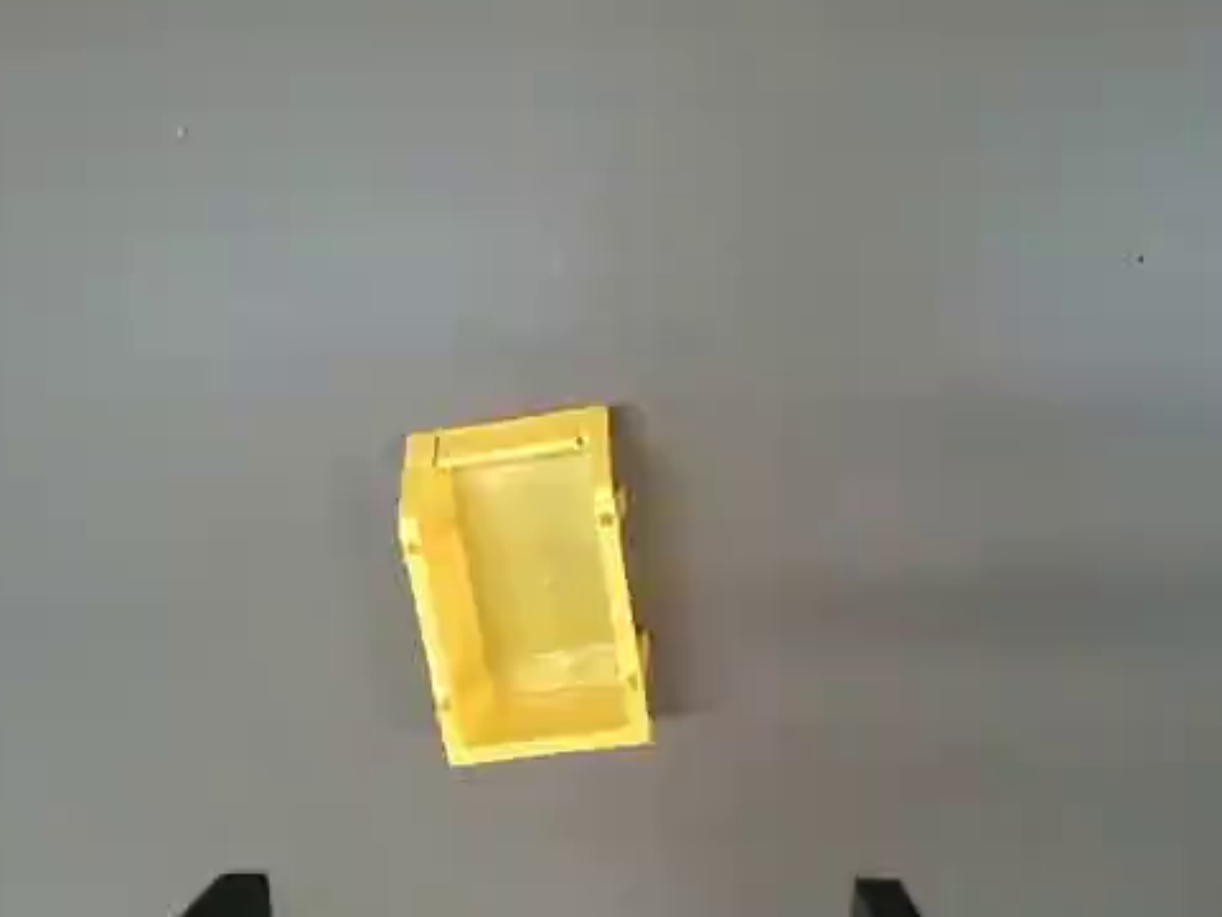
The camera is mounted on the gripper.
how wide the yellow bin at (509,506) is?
about 11 cm

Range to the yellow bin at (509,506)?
about 57 cm

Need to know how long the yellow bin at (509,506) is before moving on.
about 18 cm

